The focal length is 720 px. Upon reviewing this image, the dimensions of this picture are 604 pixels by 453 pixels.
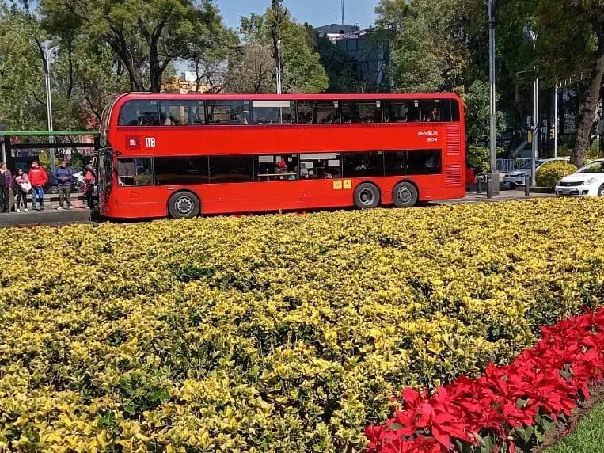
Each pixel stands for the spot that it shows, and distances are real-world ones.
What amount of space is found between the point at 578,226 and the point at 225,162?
10.6 m

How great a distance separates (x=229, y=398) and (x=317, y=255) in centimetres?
462

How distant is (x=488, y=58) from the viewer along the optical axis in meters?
40.1

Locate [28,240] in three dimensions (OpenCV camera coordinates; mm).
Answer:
(-3526, 179, 9349)

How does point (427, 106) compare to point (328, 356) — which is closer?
point (328, 356)

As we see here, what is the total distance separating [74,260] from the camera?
25.5 feet

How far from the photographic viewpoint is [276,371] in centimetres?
376

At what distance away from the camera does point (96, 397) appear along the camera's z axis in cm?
383

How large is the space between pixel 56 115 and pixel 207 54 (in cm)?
998

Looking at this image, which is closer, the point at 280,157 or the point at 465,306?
the point at 465,306

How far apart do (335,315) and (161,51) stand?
105 ft

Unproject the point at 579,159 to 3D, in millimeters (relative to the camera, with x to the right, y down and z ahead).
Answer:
(10338, -2487, 26443)

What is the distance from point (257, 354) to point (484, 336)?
1737 mm

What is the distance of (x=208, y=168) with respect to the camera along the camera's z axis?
18.4 m

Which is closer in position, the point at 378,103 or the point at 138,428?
the point at 138,428

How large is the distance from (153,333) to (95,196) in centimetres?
1776

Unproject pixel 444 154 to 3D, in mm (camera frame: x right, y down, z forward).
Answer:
(4071, -2044, 20381)

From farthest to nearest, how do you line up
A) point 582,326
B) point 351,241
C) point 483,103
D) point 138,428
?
point 483,103, point 351,241, point 582,326, point 138,428

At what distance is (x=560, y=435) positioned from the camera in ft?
13.8

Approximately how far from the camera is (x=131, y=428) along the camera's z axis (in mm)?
3009

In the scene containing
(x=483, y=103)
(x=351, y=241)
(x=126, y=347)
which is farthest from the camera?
(x=483, y=103)

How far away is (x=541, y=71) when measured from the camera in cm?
2626

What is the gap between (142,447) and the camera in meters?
2.95
